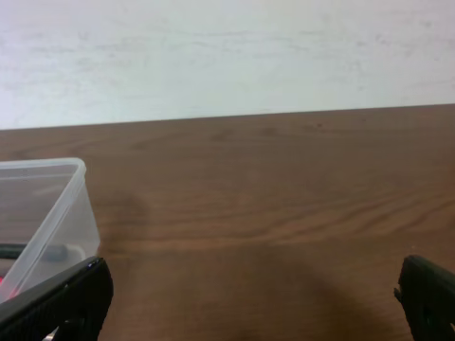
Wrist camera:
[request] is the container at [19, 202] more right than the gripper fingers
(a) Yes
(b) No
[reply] b
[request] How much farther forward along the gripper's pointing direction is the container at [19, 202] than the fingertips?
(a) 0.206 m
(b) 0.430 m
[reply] a
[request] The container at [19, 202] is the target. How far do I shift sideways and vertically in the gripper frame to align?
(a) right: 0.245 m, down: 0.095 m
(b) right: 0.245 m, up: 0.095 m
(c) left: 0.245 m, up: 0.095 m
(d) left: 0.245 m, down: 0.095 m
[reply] d
